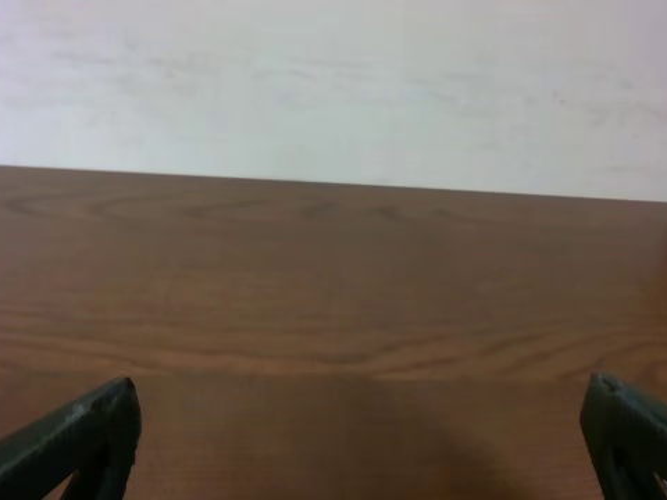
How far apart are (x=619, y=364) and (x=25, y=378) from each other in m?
0.430

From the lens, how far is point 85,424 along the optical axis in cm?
8.0

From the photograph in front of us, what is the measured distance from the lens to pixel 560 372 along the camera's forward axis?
0.332 meters

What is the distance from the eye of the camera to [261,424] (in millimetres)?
284

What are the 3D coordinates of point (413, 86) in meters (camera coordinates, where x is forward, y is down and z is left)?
(0.549, -0.201, -0.099)

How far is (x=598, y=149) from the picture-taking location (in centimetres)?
59.2

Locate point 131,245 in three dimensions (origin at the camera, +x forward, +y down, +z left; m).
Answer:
(0.453, -0.005, 0.198)

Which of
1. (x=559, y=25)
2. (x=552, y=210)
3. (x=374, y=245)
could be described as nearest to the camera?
(x=374, y=245)

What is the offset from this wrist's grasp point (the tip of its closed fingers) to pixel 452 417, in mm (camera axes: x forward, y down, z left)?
(198, 76, -74)

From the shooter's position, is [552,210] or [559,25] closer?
[559,25]

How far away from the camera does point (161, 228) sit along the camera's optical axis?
0.486m

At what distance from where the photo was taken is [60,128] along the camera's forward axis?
575mm

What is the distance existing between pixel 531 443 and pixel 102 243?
41.4cm

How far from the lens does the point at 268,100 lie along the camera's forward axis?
55.7cm

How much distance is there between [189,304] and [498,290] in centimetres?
27.8

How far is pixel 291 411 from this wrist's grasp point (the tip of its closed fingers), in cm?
21.2

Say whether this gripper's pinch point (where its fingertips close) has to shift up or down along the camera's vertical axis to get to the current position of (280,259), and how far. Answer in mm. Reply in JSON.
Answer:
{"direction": "up", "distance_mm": 26}

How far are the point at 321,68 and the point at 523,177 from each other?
0.309 metres

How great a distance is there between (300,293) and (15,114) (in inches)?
17.55

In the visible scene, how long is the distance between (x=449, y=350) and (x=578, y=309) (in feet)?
0.485

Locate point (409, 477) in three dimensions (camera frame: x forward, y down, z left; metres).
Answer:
(0.257, 0.131, -0.044)

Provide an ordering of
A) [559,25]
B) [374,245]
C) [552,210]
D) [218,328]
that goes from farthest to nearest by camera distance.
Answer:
[552,210] > [559,25] > [374,245] > [218,328]

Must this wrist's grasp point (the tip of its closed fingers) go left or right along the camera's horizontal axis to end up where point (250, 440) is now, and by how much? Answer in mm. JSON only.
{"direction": "left", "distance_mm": 54}

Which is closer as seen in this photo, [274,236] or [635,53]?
[274,236]

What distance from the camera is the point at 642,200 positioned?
631 millimetres

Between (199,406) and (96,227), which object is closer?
(199,406)

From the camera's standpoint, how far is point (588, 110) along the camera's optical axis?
565 millimetres
